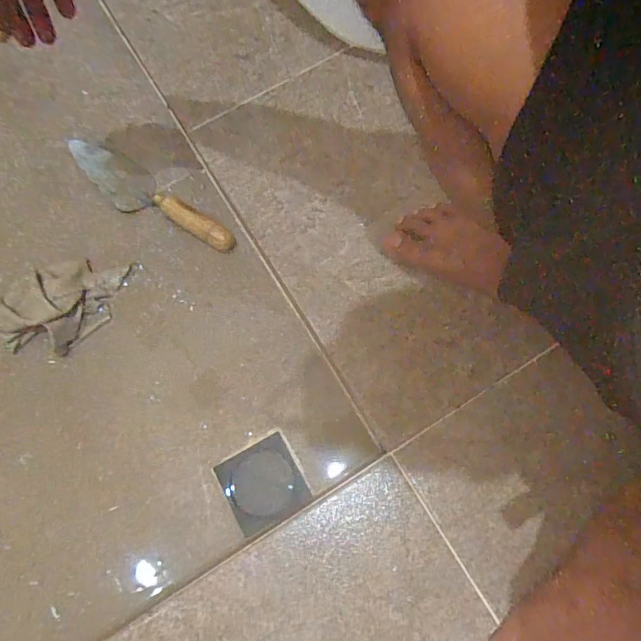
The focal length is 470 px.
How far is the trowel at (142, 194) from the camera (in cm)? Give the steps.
Edge pixels: (69, 140), (224, 253)
Physical span ≈ 28.2 cm
Span in the image = √((224 - 69)² + (253 - 140)²) = 192 px
Distance from the camera = focal length · physical span / span in the image = 470 · 28.2 / 192 = 69.0 cm
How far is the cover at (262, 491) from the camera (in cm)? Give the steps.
Edge pixels: (245, 449), (281, 521)
Physical span ≈ 10.5 cm
Span in the image = √((281 - 245)² + (521 - 449)²) = 80 px
Distance from the camera = focal length · physical span / span in the image = 470 · 10.5 / 80 = 61.7 cm
